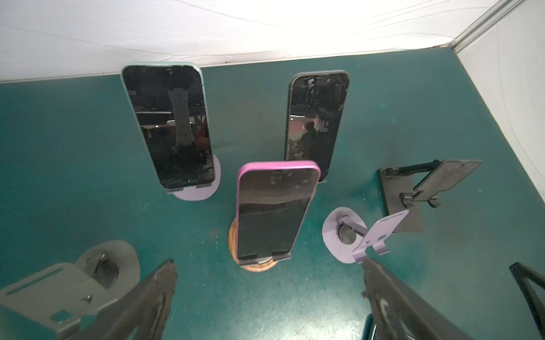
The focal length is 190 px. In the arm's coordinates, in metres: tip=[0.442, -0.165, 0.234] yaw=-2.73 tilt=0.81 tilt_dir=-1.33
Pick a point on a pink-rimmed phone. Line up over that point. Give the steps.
Pink-rimmed phone: at (275, 186)
Going straight down, the gripper lands at: (247, 252)
Error right in the image ≈ 0.016 m
Error up in the image ≈ 0.055 m
Image right, in the arm's axes = (cos(yaw), sin(yaw)) = (cos(-2.73), sin(-2.73)) = (-0.916, -0.400)
Image up, in the arm's axes = (-sin(yaw), cos(yaw)) = (0.400, -0.916)
Move = error right · image right + error up · image up = 0.016 · (-0.916, -0.400) + 0.055 · (0.400, -0.916) = (0.007, -0.057) m
New position = tip + move = (0.442, -0.165) + (0.007, -0.057) = (0.449, -0.222) m
Length of the move = √(0.007² + (-0.057)²) = 0.057 m
Already lined up (within 0.02 m)? 0.057 ≥ 0.02, so no
